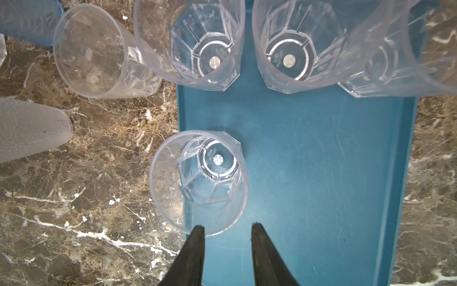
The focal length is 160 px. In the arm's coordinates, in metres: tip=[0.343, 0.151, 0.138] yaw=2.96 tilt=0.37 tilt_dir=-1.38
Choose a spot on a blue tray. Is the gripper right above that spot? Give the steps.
Blue tray: pixel (326, 144)
Spot straight below the gripper: (241, 172)
Error right in the picture ≈ 0.103 m
Error up in the picture ≈ 0.037 m
Picture right, in the arm's axes = (cos(yaw), sin(yaw)) = (cos(2.96), sin(2.96)) = (-0.984, 0.181)
Picture up, in the arm's axes = (-sin(yaw), cos(yaw)) = (-0.181, -0.984)
Move = error right × picture right + error up × picture up = 0.103 × (-0.984, 0.181) + 0.037 × (-0.181, -0.984) = (-0.108, -0.018) m
Goal = tip + move = (0.343, 0.151) + (-0.108, -0.018) = (0.235, 0.133) m
Length of the move = √((-0.108)² + (-0.018)²) = 0.109 m
Lined up (within 0.02 m)? 0.109 ≥ 0.02, so no
